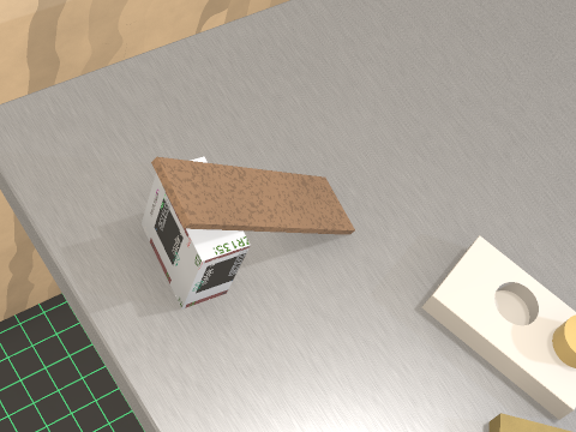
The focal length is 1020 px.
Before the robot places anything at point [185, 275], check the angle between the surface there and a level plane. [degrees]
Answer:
90°.
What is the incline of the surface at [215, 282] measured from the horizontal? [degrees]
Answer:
90°.
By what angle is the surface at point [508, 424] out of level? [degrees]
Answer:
0°.
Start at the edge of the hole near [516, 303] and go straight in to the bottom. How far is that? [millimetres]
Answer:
17 mm.
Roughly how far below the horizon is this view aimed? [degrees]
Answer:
57°.
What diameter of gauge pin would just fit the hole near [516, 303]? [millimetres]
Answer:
40 mm.
